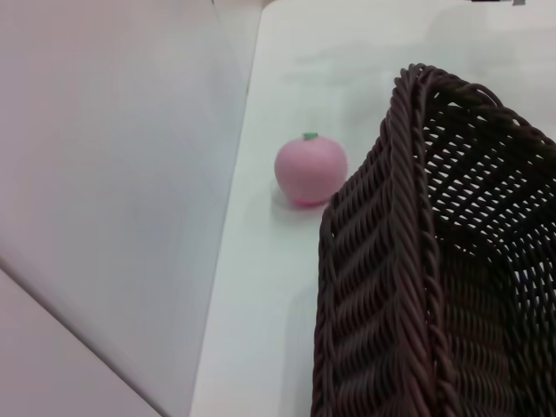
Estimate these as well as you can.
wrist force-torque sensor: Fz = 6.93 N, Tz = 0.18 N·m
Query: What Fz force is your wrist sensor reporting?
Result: My wrist sensor reports an Fz of 6.93 N.
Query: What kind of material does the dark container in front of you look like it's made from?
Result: Woven wicker or plastic rattan
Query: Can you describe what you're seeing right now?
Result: A round pink fruit-like object with a small green top sits on a white surface beside a dark brown woven basket, with a pale panel on the left.
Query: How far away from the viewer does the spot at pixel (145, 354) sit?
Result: 13.4 inches
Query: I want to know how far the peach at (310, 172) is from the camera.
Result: 17.9 inches
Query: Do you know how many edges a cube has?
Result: A cube has 12 edges.
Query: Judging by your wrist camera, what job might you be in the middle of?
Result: Possibly moving a fruit-like object into or out of a basket
